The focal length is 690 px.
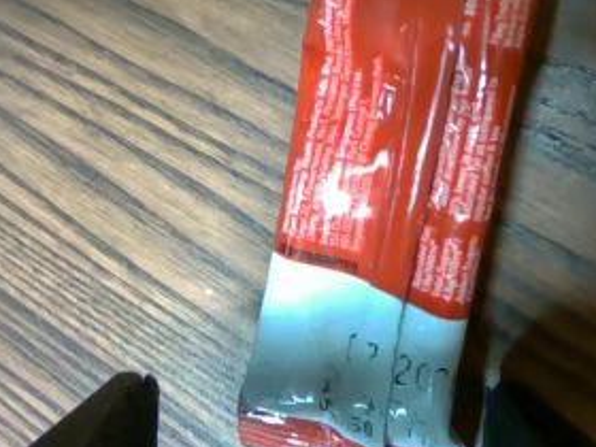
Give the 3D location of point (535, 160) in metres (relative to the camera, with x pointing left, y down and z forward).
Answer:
(-0.031, -0.008, 0.088)

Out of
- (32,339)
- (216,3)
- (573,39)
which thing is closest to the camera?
(573,39)

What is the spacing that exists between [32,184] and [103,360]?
3.5 centimetres

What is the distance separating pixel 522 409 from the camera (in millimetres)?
83

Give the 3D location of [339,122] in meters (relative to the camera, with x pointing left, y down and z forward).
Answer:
(-0.006, -0.013, 0.090)

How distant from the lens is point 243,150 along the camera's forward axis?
0.348 feet

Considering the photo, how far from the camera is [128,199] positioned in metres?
0.12

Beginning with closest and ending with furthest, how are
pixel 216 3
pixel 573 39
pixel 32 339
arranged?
pixel 573 39 → pixel 216 3 → pixel 32 339

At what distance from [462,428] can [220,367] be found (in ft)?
0.13

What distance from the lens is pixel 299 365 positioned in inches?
3.88

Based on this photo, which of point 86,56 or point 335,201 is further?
point 86,56

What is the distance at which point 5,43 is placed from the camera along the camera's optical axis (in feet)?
0.40

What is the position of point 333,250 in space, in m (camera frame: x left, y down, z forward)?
(-0.005, 0.003, 0.094)

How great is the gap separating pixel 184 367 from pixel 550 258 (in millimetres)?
65

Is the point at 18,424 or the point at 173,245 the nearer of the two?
the point at 173,245

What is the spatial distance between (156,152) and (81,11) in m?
0.03

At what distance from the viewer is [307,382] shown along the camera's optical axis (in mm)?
98

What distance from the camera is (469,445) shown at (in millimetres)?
103

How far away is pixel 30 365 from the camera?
0.458 ft

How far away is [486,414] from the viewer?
3.88 inches

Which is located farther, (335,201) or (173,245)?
(173,245)

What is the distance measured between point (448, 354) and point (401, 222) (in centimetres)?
1.9

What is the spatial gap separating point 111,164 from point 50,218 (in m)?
0.02
